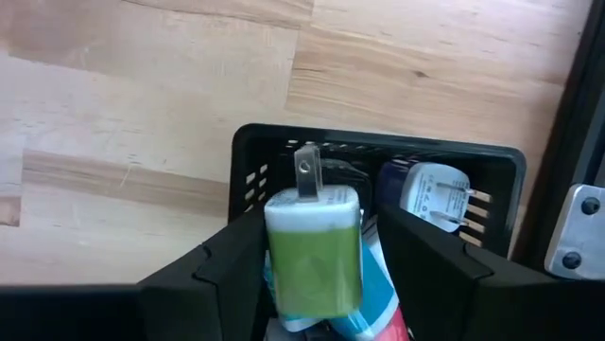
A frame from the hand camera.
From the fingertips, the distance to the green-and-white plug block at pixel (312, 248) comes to 2 centimeters.
